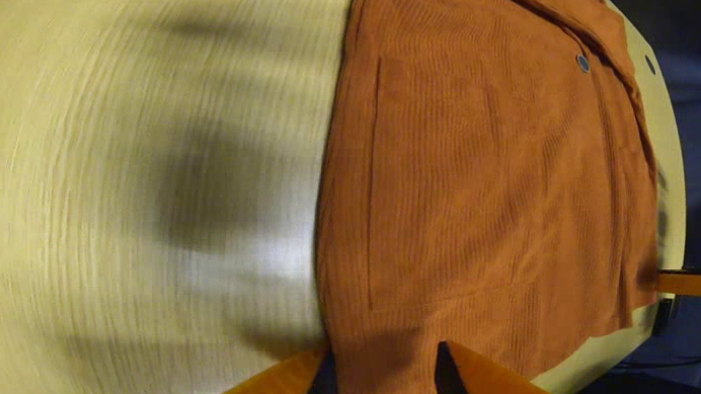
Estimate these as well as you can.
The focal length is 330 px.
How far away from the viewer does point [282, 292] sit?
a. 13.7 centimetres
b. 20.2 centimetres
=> a. 13.7 centimetres
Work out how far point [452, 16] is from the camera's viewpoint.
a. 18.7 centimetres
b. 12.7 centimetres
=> a. 18.7 centimetres
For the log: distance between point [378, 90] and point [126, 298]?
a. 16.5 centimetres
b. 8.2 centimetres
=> a. 16.5 centimetres
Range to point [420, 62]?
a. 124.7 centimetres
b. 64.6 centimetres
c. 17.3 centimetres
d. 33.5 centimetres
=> c. 17.3 centimetres
